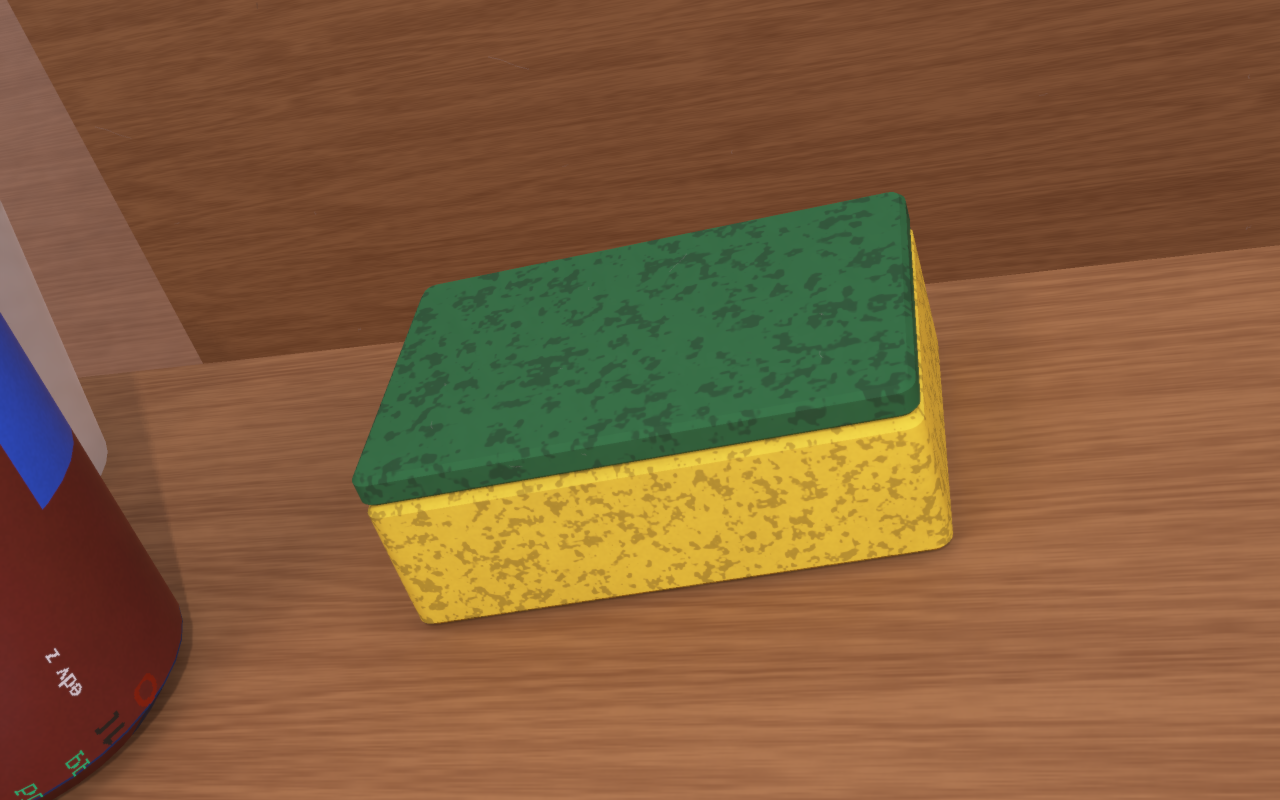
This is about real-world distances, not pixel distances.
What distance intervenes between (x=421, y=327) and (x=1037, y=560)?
0.392 feet

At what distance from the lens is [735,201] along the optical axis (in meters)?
0.633

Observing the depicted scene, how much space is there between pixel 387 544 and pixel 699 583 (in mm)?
53

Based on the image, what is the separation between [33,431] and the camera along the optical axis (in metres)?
0.263

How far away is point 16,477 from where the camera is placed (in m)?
0.257

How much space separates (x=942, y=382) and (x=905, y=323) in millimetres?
46

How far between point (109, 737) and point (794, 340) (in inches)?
5.25

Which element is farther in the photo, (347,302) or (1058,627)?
(347,302)

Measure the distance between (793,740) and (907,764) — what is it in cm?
1.8

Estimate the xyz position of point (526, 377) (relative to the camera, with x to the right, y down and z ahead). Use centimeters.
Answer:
(-1.9, -0.4, 27.8)

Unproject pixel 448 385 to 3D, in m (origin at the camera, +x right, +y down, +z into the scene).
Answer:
(-0.033, -0.003, 0.284)

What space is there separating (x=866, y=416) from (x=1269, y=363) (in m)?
0.080

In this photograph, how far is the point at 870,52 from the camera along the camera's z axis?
0.581m

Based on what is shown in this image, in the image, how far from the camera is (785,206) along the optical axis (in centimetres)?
62.9

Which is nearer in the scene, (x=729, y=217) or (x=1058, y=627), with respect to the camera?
(x=1058, y=627)

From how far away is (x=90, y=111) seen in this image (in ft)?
2.237

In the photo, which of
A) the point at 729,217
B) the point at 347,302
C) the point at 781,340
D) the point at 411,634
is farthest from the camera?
the point at 347,302

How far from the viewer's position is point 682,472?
259 mm

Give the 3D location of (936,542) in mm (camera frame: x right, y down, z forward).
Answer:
(48, 23, 262)

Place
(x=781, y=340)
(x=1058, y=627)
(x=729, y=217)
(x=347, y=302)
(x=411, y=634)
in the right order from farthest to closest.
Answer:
(x=347, y=302), (x=729, y=217), (x=411, y=634), (x=781, y=340), (x=1058, y=627)

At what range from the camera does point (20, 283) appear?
0.339m

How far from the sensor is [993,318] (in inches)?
12.33
